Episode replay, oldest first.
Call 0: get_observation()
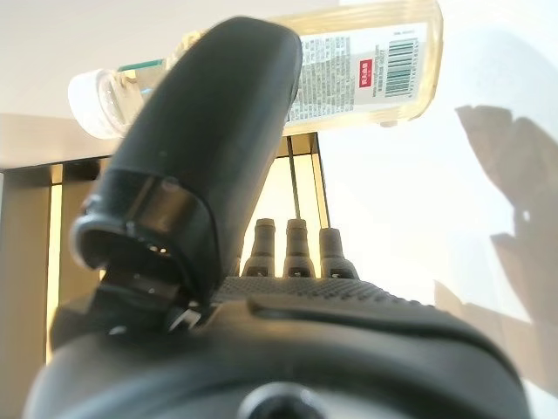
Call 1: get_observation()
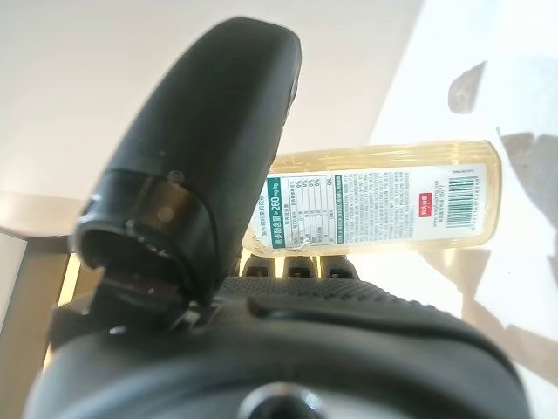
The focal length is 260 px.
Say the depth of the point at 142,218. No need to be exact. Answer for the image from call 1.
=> Approximately 2 inches.
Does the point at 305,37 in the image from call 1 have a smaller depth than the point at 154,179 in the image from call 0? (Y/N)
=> N.
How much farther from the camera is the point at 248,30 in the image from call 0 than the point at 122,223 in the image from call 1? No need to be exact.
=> 1 inch.
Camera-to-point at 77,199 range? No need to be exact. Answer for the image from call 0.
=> Approximately 25 inches.
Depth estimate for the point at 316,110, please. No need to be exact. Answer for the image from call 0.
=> Approximately 5 inches.
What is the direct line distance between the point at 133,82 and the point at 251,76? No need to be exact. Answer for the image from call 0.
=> Approximately 3 inches.
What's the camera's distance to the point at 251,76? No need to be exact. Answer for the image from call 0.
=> Approximately 3 inches.
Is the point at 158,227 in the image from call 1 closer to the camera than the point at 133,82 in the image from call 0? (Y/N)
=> Y.
